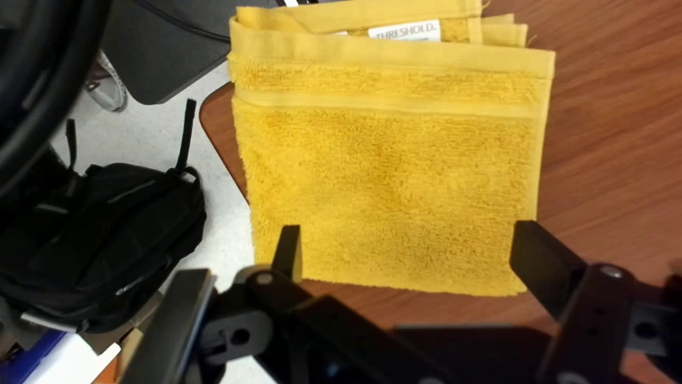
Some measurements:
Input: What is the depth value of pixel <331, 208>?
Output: Roughly 23.7 cm from the viewpoint.
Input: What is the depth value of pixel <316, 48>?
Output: Roughly 21.3 cm from the viewpoint.
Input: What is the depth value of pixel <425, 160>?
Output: Roughly 22.0 cm from the viewpoint.
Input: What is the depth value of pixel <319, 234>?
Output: Roughly 24.2 cm from the viewpoint.
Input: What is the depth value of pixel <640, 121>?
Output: Roughly 21.6 cm from the viewpoint.
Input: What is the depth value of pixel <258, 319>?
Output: Roughly 10.5 cm from the viewpoint.
